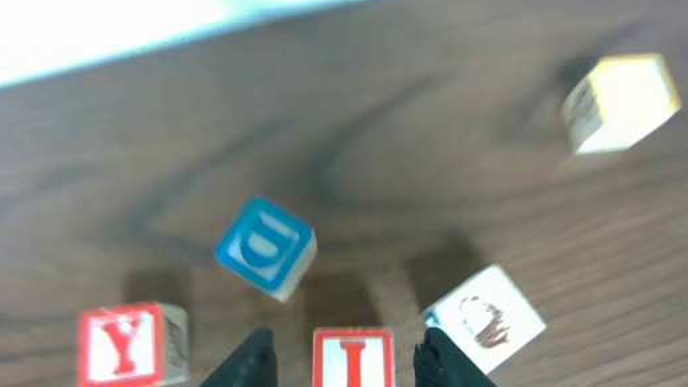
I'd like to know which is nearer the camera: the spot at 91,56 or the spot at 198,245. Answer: Should be the spot at 198,245.
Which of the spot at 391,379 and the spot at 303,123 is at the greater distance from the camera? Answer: The spot at 303,123 is the more distant one.
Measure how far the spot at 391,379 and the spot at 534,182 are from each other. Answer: Around 0.122 metres, point to point.
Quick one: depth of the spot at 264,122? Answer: Close to 0.225 metres.
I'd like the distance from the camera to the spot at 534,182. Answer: I'd say 0.216 metres.
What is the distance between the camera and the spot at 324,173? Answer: 0.216 metres or so.
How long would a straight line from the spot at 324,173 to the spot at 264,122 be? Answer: About 0.042 metres.
